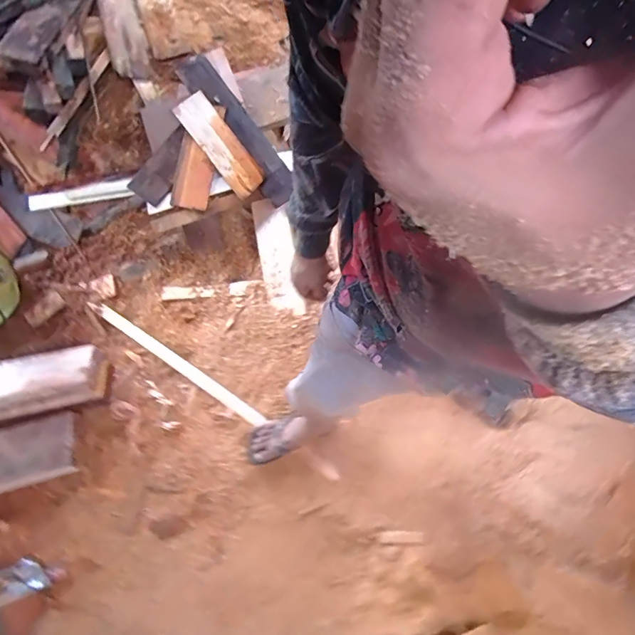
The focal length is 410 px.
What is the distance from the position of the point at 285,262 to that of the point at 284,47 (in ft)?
2.752

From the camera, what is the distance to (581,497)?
1.092m

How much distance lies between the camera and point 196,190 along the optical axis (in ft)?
4.667

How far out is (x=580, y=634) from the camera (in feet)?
3.187

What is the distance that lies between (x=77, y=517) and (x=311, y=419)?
0.698m

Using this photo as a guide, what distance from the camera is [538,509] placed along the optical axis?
109.9 centimetres

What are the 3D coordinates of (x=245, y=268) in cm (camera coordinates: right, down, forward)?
(-25.8, -17.9, 149.4)

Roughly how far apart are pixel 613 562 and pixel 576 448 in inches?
10.72

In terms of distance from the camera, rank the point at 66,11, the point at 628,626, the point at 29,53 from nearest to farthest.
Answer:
the point at 628,626
the point at 29,53
the point at 66,11

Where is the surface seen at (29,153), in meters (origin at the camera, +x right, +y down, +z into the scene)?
(-1.002, -0.571, 1.441)

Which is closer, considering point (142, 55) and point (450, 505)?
point (450, 505)

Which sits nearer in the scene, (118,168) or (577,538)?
(577,538)

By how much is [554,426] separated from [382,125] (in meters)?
1.353

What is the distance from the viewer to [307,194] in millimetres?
552

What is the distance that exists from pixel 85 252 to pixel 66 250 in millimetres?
67

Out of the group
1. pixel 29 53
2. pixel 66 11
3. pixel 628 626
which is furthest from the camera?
pixel 66 11

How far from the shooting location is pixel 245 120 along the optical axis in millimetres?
1457

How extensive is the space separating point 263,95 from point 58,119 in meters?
0.698

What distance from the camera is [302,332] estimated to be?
1.368 meters

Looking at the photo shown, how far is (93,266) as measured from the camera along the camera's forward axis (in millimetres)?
1475

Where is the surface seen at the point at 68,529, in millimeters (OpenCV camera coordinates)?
(-684, 583, 1139)

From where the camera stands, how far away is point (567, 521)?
1.072 metres
